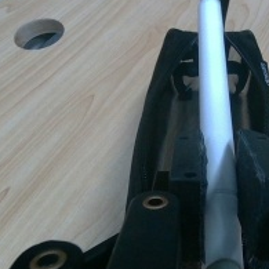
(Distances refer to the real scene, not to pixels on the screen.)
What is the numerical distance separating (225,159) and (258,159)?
0.03m

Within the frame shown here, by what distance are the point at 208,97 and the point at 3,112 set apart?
0.20m

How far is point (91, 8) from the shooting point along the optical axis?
347mm

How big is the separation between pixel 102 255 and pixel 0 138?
0.704 ft

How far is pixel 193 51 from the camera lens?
200mm

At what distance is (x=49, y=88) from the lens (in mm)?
285

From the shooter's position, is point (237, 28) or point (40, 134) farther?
point (237, 28)

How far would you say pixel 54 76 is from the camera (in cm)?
29.3

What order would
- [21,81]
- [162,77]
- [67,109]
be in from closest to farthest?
[162,77], [67,109], [21,81]

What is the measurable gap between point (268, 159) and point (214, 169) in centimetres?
2.5

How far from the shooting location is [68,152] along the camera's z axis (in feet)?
0.79

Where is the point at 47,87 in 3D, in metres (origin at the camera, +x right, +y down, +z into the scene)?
(-0.075, -0.041, 0.286)

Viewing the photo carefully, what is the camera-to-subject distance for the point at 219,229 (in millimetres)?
88

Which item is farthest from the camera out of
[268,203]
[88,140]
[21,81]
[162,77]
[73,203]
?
[21,81]

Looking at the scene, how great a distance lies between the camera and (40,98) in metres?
0.28

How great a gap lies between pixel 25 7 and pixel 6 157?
19.8 cm

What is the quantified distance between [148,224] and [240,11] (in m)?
0.31

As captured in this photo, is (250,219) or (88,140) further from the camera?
(88,140)

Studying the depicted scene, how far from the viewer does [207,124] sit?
0.398 ft

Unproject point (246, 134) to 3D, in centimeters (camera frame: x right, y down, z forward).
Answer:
(3.8, 0.0, 9.8)

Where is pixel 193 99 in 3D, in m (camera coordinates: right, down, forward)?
(0.049, -0.028, 0.244)

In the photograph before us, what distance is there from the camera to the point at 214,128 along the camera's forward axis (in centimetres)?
11.7

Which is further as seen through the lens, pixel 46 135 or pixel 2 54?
pixel 2 54
